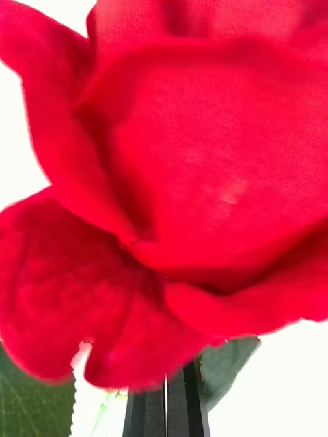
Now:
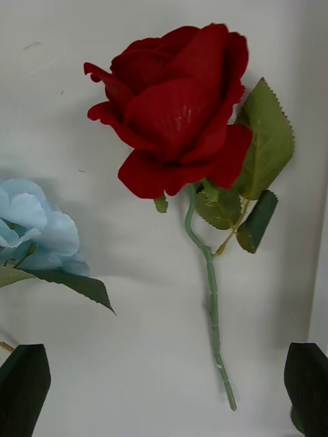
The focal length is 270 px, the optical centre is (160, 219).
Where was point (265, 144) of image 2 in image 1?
out of view
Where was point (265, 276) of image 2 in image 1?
out of view
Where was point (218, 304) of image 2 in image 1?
out of view
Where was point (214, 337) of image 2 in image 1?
out of view
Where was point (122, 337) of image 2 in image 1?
out of view
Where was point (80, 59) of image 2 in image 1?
out of view
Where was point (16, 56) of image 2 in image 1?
out of view
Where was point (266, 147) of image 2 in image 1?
out of view
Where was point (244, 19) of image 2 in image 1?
out of view
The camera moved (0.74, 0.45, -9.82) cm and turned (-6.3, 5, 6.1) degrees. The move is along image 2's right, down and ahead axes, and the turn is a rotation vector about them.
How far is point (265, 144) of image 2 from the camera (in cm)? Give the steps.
Same point in image 1: out of view, so can't triangulate
Estimated depth: about 17.9 cm
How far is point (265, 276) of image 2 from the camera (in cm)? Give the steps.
Same point in image 1: out of view, so can't triangulate
Estimated depth: about 21.6 cm
